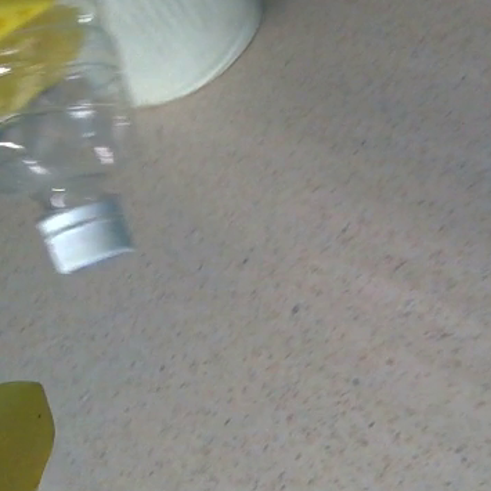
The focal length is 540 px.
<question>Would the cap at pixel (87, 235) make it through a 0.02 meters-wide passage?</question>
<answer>no</answer>
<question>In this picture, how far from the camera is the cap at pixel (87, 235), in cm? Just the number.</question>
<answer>21.0</answer>
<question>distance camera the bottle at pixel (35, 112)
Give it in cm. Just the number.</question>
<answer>20.7</answer>
